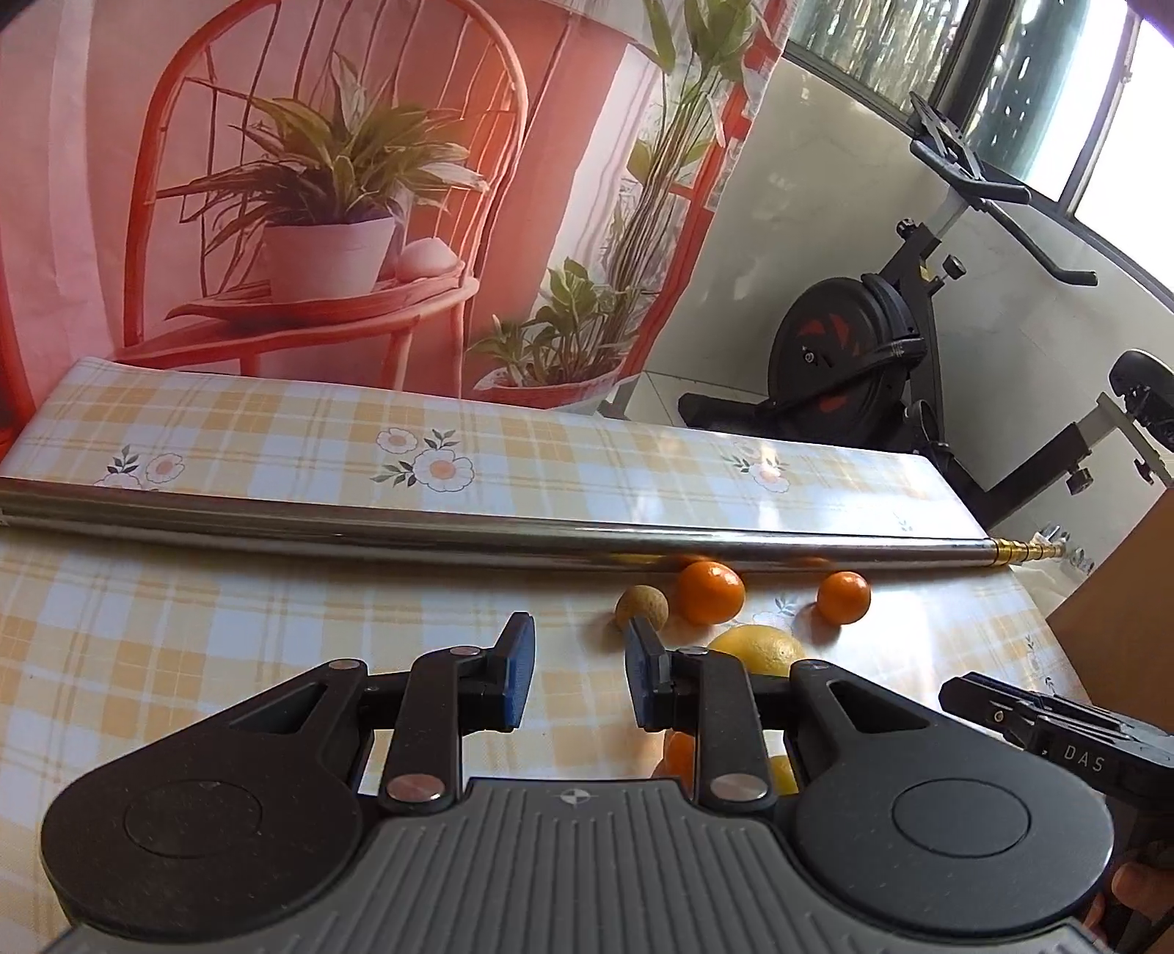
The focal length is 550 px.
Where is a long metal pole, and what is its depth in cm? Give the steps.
Pixel: (483, 541)
Endpoints: (528, 567), (531, 518)
Size in pixels = sqrt((531 - 528)^2 + (567 - 518)^2) = 49 px
True size: about 2.6 cm
Depth = focal length * true size / size in pixels = 550 * 2.6 / 49 = 29.2 cm
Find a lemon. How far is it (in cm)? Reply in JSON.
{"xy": [768, 650], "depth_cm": 24.1}
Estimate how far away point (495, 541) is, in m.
0.28
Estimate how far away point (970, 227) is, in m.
1.03
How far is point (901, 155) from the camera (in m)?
1.12
